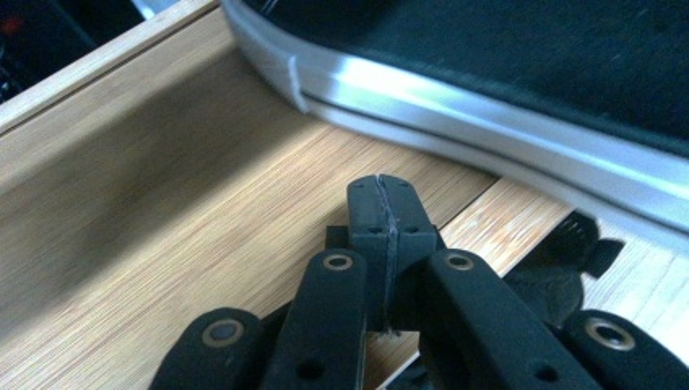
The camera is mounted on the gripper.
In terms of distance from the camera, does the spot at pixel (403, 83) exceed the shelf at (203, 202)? No.
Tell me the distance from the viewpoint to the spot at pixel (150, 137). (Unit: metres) 0.158 m.
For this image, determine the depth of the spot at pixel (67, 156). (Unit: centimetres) 16.2 cm.
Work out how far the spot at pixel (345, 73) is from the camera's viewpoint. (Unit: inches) 4.6 in.
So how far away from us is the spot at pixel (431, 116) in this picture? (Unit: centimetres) 10.9 cm.
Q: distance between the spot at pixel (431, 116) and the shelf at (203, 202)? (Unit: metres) 0.089 m.
